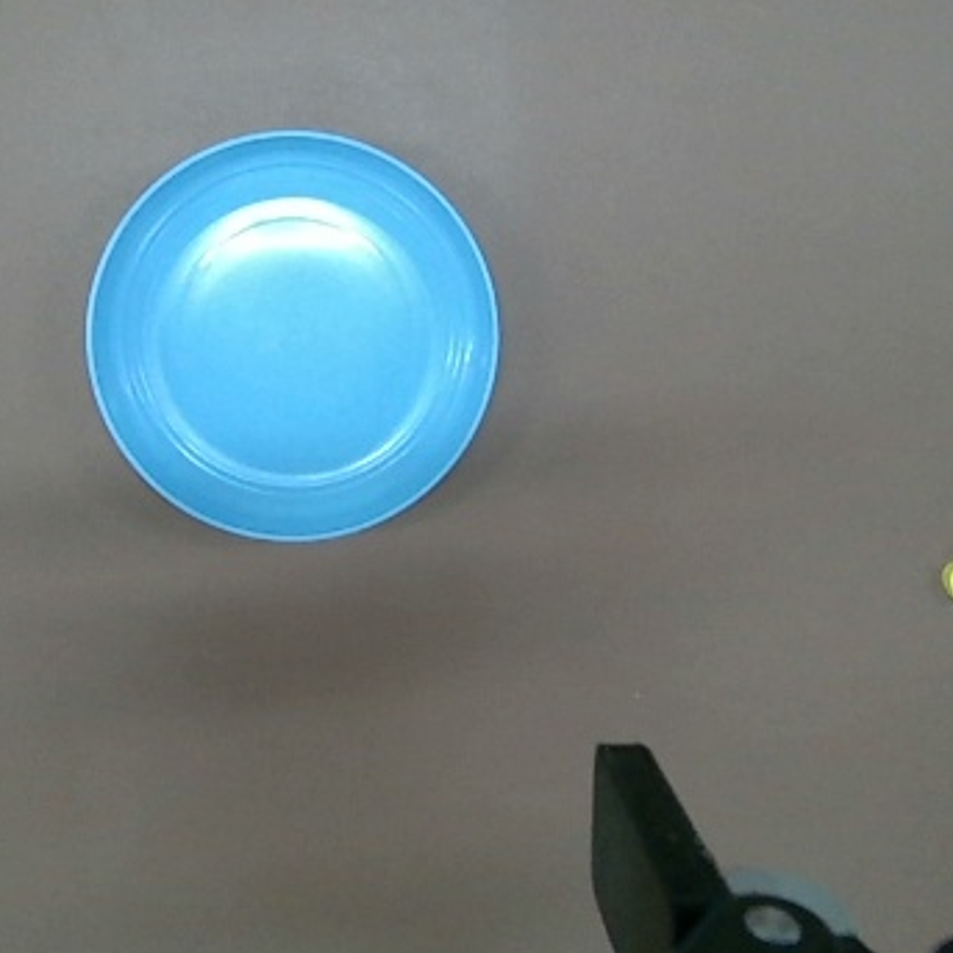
What's the along-axis gap between the gripper tips and the blue plate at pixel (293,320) in mm? Use a full sentence.
=> The blue plate lies ahead of the gripper tips, along the gripper axis, by 375 mm.
